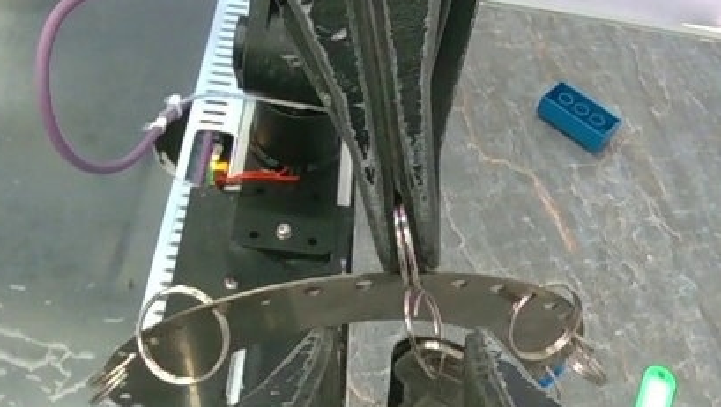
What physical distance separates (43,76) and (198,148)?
0.556 feet

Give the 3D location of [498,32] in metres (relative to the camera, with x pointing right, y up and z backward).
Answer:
(0.131, 0.160, -0.724)

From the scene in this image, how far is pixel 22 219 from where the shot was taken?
51.8cm

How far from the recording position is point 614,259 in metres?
0.567

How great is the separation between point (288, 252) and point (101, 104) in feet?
0.640

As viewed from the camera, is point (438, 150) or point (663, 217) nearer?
point (438, 150)

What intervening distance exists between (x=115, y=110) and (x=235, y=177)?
0.113 meters

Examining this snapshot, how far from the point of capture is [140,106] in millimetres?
599

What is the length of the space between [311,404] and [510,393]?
1.09 inches

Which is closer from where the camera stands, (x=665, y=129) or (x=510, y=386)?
(x=510, y=386)

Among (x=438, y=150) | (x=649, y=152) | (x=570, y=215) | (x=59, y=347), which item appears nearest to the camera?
(x=438, y=150)

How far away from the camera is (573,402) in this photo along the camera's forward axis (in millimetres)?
486

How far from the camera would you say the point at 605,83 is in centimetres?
70.0

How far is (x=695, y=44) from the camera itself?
757 mm

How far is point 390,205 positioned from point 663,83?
24.68 inches

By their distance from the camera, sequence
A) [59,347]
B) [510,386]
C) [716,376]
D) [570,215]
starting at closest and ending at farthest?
[510,386] → [59,347] → [716,376] → [570,215]

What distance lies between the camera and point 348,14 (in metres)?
0.147

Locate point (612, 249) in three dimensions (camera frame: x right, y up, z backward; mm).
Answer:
(194, -35, -574)

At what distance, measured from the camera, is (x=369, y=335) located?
50.0cm

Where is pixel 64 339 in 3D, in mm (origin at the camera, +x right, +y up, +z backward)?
(-178, -83, -467)

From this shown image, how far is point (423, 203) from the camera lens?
16.1cm

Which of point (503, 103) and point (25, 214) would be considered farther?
point (503, 103)

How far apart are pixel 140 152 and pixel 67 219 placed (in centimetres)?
7.0
